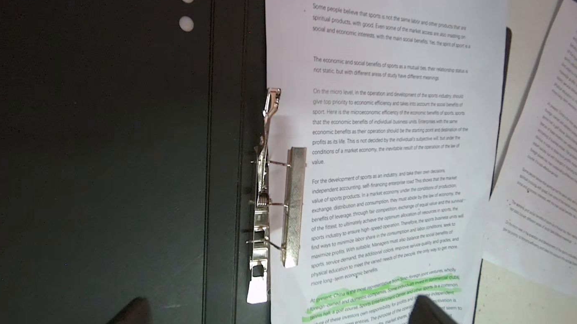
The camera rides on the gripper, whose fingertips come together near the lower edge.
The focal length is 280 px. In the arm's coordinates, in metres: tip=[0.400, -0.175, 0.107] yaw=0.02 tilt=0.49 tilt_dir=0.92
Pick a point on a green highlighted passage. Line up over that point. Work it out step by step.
Green highlighted passage: pixel (335, 301)
Going straight down, the gripper lands at: (227, 230)
Offset right in the picture ~ 0.081 m
Offset up in the picture ~ -0.062 m
Picture right, in the arm's axes = (cos(yaw), sin(yaw)) = (cos(0.02), sin(0.02)) = (1.000, 0.020)
Picture up, in the arm's axes = (-sin(yaw), cos(yaw)) = (-0.020, 1.000)
Move = offset right * picture right + offset up * picture up = 0.081 * (1.000, 0.020) + (-0.062) * (-0.020, 1.000) = (0.082, -0.060) m
New position = tip + move = (0.400, -0.175) + (0.082, -0.060) = (0.482, -0.235) m
Length of the move = sqrt(0.082**2 + (-0.060)**2) = 0.102 m
Lined up already (within 0.02 m)? 0.102 >= 0.02, so no
